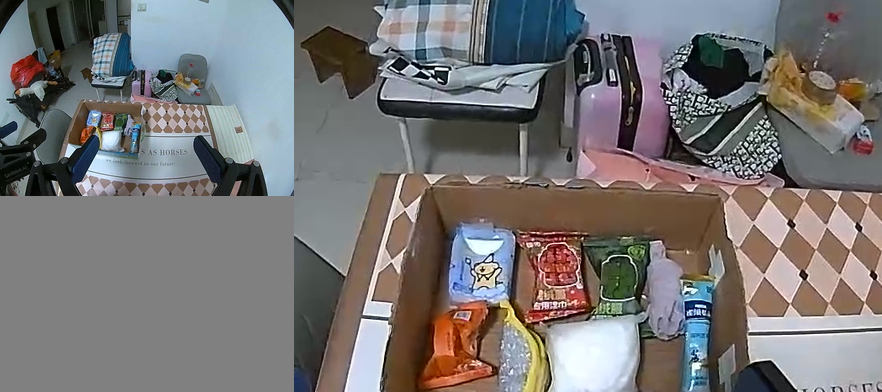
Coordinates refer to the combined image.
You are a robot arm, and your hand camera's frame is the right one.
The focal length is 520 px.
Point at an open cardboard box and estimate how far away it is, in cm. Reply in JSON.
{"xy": [406, 281], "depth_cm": 50.8}
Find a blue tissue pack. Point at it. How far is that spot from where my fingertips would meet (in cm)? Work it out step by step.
Where the fingertips would meet: pixel (516, 344), depth ≈ 13.1 cm
Blue tissue pack: pixel (480, 266), depth ≈ 59.1 cm
Forward = object depth − fingertip depth = 59.1 − 13.1 = 46.0 cm
Right of the fingertips ≈ -4.3 cm
Down from the fingertips ≈ 3.1 cm
Straight-line distance = √(forward² + right² + down²) = √(46.0² + (-4.3)² + 3.1²) = 46.3 cm
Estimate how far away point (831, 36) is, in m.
1.13
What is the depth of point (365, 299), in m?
0.60
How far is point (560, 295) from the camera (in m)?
0.56
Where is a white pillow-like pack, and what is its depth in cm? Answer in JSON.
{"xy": [592, 365], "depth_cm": 48.3}
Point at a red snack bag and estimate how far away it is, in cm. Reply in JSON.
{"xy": [557, 277], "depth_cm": 57.4}
